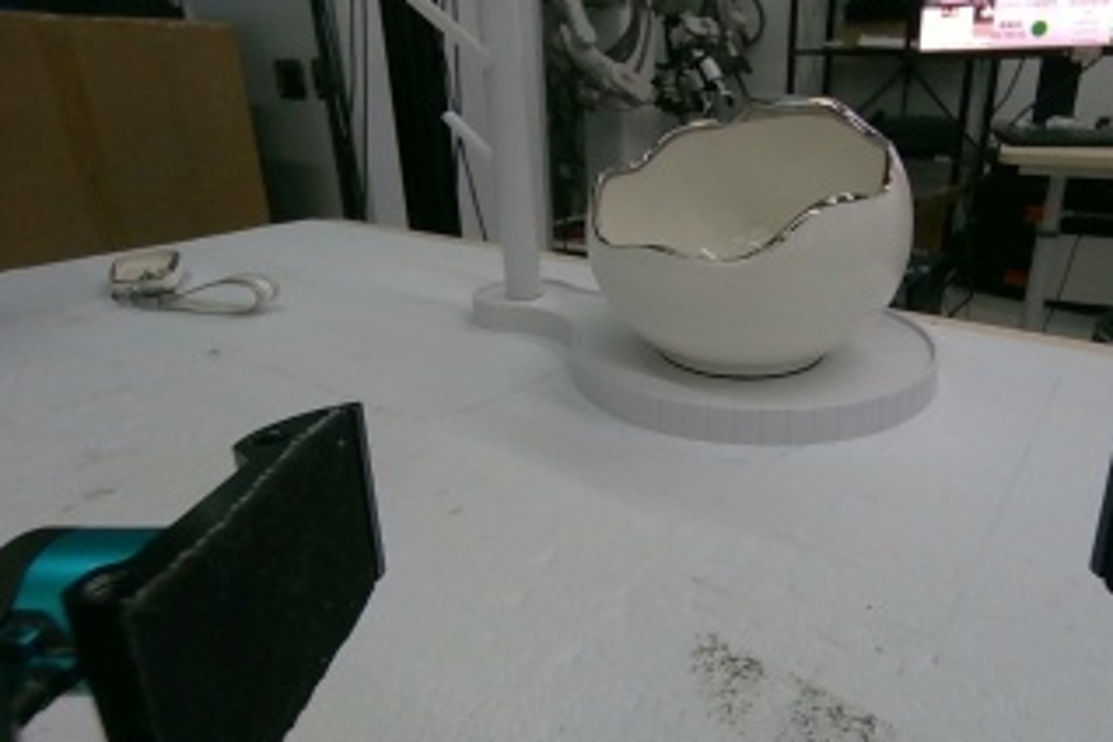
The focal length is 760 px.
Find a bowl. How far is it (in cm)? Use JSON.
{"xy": [782, 271], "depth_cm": 26.9}
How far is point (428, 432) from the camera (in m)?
0.298
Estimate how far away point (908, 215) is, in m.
0.294
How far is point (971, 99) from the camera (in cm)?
264.9
